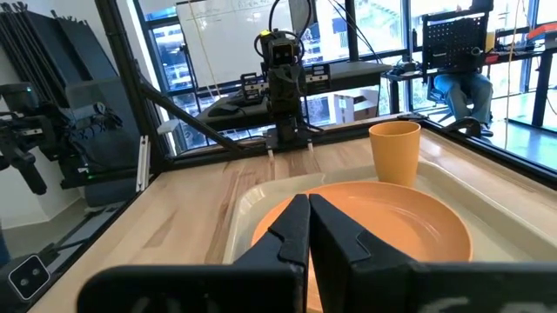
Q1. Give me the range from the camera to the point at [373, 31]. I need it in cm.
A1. 348.3 cm

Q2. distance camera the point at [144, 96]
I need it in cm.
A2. 70.9 cm

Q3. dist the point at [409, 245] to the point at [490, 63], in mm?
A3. 2766 mm

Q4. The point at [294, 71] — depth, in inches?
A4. 22.3 in

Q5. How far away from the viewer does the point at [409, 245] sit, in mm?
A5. 337 mm

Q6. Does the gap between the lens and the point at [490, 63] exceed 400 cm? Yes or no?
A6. No

